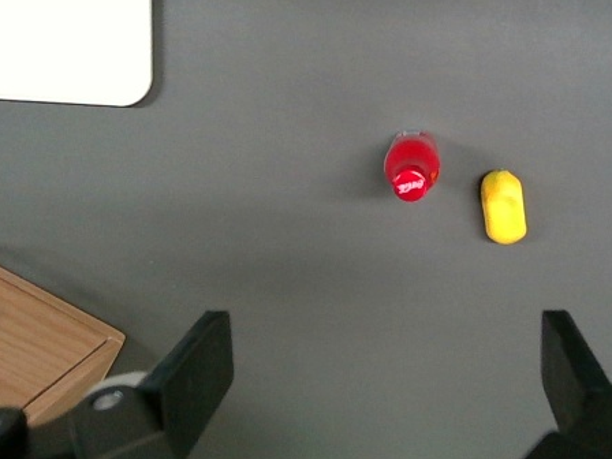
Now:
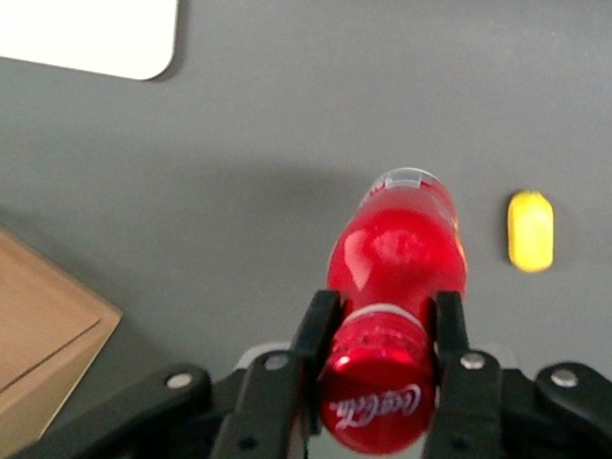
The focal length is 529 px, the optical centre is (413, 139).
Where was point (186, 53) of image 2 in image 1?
[165, 77]
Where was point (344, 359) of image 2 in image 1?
moved
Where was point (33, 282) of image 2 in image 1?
[37, 311]
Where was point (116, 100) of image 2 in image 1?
[102, 128]
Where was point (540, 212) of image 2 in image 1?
[510, 188]
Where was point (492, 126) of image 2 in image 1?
[457, 114]
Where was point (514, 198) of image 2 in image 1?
[485, 178]
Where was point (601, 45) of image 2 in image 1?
[548, 29]
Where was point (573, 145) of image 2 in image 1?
[533, 123]
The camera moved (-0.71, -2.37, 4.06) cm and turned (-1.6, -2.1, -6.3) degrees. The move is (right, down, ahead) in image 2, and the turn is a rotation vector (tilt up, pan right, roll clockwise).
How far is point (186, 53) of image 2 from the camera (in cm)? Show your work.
Match in image 1: (165, 77)
Lens distortion: small
With the camera's turn undone = (165, 77) rotated by (1.6, 2.1, 6.3) degrees = (196, 38)
Parallax in y = 38 - 53 = -15 px
Pixels from centre = 38 - 139 = -101 px
Depth = (focal length * move down - pixels from centre * move ahead) / parallax = (529 * (-2.37) - (-101) * 4.06) / (-15) = (-1253.73 - (-410.06)) / (-15) = -843.67 / (-15) = 56.2 cm
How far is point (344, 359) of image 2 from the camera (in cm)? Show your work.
Match in image 1: it moved, so can't triangulate
Depth by eye: about 11.5 cm
